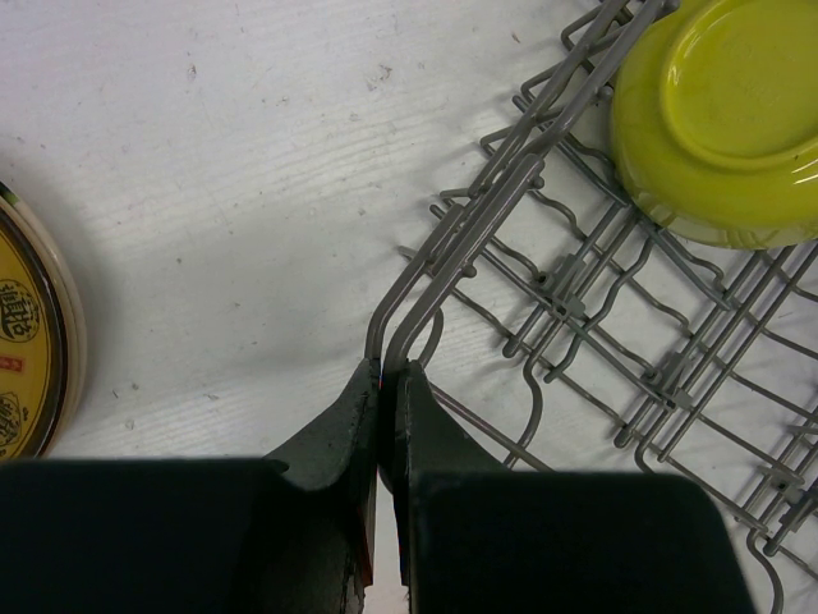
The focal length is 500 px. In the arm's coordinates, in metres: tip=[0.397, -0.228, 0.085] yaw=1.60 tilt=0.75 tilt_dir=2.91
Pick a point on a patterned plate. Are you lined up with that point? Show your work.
Patterned plate: pixel (26, 333)
Going straight down, the gripper lands at: (357, 346)
Error right in the picture ~ -0.119 m
Error up in the picture ~ 0.013 m
Picture right, in the arm's axes = (cos(yaw), sin(yaw)) = (cos(1.60), sin(1.60)) = (-0.029, 1.000)
Picture up, in the arm's axes = (-sin(yaw), cos(yaw)) = (-1.000, -0.029)
Move = error right * picture right + error up * picture up = -0.119 * (-0.029, 1.000) + 0.013 * (-1.000, -0.029) = (-0.010, -0.119) m
New position = tip + move = (0.397, -0.228) + (-0.010, -0.119) = (0.387, -0.347) m
Length of the move = sqrt((-0.010)**2 + (-0.119)**2) = 0.119 m
Lined up (within 0.02 m)? 0.119 >= 0.02, so no
